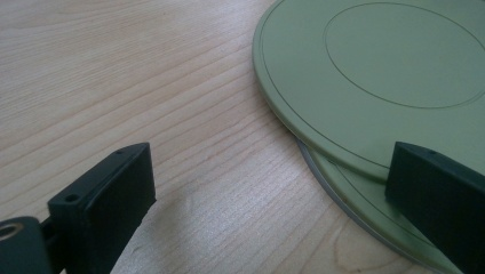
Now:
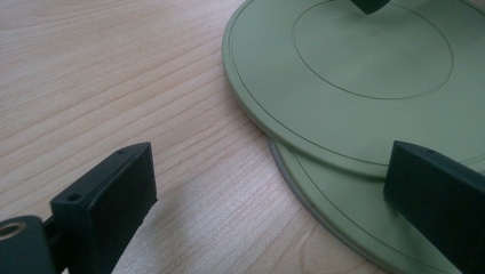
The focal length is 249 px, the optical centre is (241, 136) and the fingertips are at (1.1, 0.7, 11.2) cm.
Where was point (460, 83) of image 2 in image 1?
out of view
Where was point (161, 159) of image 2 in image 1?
[190, 154]
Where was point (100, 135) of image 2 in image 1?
[127, 130]
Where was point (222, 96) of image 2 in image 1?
[248, 92]
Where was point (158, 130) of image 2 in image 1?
[185, 126]
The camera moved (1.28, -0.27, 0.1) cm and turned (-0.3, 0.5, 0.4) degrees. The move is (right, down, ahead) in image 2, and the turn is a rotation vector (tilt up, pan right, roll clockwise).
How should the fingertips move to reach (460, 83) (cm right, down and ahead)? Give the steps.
Same point in image 1: out of view, so can't triangulate
Estimated depth ≈ 12.4 cm
Right of the camera ≈ 11.1 cm
Down from the camera ≈ -2.7 cm
Offset = (right, down, depth) - fingertips = (11.1, -2.7, 12.4) - (1.1, 0.7, 11.2) = (10.0, -3.4, 1.2) cm
Between the fingers? no
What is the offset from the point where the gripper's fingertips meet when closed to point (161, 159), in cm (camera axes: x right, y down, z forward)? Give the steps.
Same point in image 1: (190, 154)
Lens distortion: small
Without the rotation = (190, 154) rotated by (0.3, -0.5, -0.4) degrees = (188, 153)
Disparity in x = 188 - 161 = 27 px
Pixels from centre = 188 - 241 = -53 px
Depth = (focal length · move right - pixels from centre · move ahead) / disparity = (249 · 1.28 - (-53) · 0.1) / 27 = (318.72 - (-5.3)) / 27 = 324.02 / 27 = 12.0 cm
Right of the camera = (x - centre x) · depth / focal length = (161 - 241) · 12.0 / 249 = -3.9 cm
Down from the camera = (y - centre y) · depth / focal length = (159 - 136) · 12.0 / 249 = 1.1 cm
Offset = (right, down, depth) - fingertips = (-3.9, 1.1, 12.0) - (1.1, 0.7, 11.2) = (-5.0, 0.4, 0.8) cm
Between the fingers? maybe
